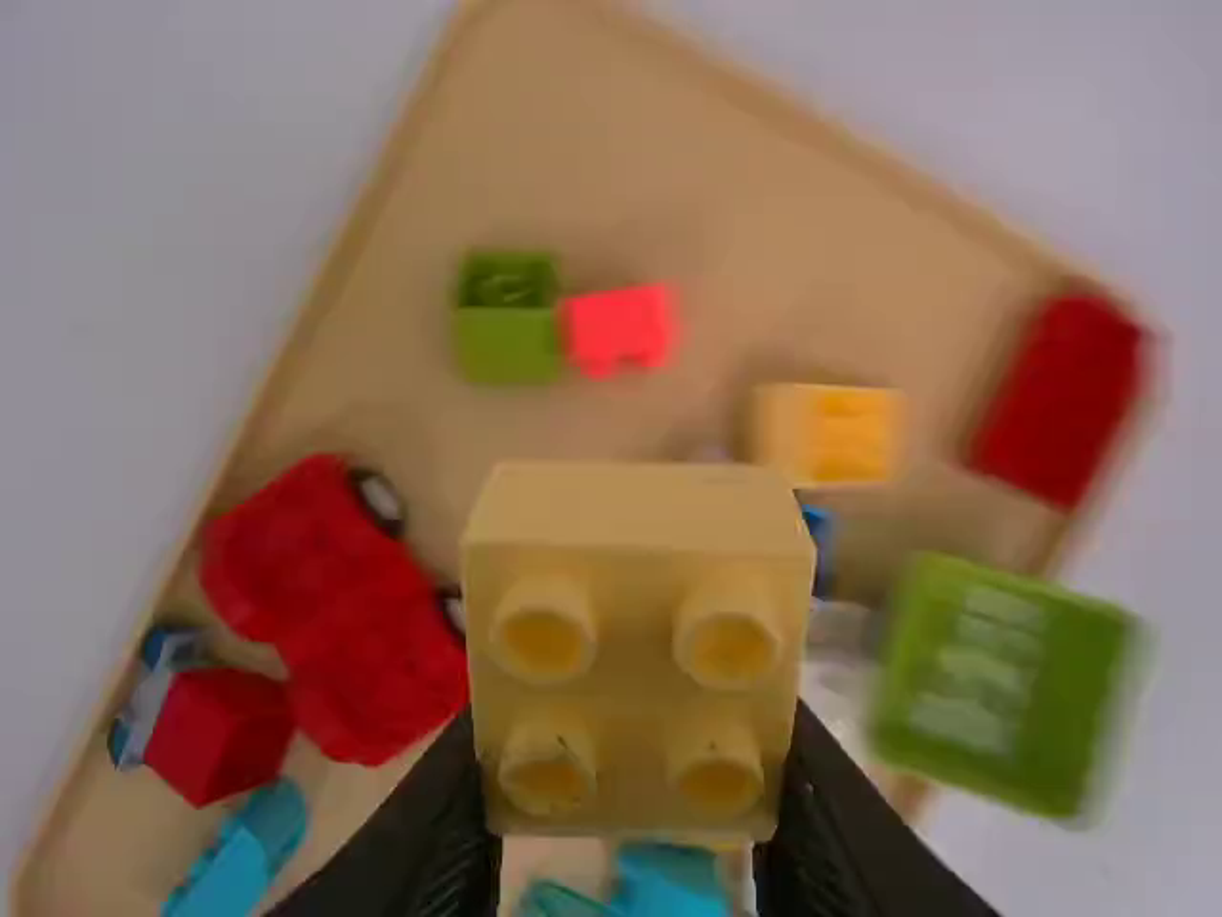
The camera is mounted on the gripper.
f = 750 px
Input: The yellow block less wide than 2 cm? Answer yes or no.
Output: no
